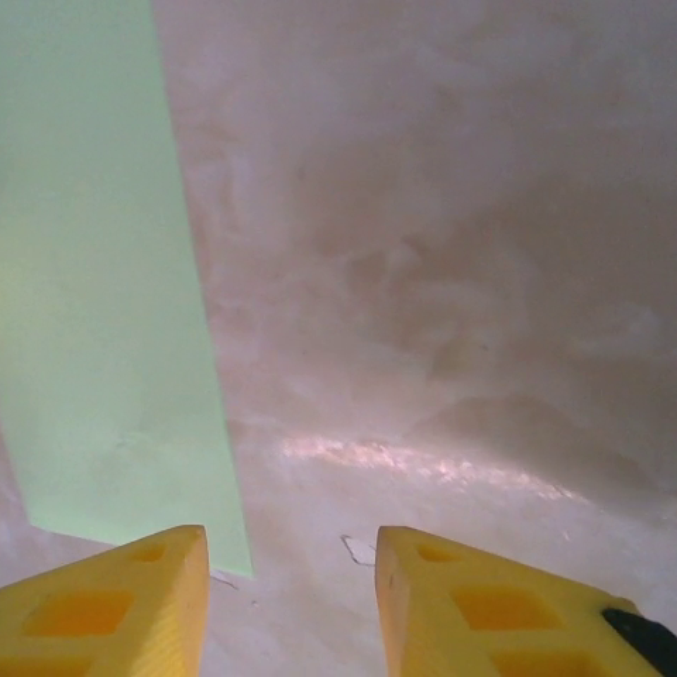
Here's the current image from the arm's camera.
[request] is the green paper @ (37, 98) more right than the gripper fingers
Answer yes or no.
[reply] No.
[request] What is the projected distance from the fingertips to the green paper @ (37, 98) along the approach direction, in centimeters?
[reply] 8.7
